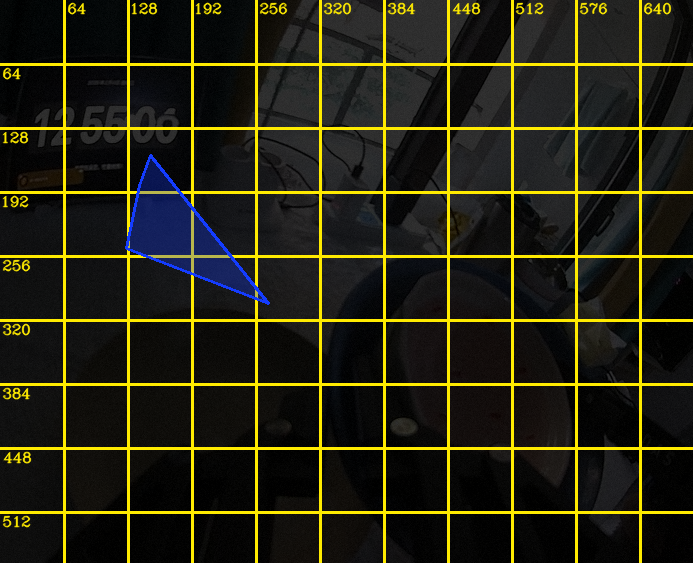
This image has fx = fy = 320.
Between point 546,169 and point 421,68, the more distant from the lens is point 546,169.
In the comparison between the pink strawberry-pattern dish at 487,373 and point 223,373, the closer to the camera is the pink strawberry-pattern dish at 487,373.
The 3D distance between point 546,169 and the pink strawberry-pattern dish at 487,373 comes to 103.7 in.
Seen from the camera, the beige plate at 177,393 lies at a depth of 7.2 in.
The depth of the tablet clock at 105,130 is 9.7 in.
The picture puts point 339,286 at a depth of 14.2 in.
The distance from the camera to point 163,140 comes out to 11.9 in.
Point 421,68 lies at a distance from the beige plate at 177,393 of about 88.3 in.
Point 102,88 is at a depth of 8.9 in.
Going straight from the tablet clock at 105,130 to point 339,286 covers 13.2 in.
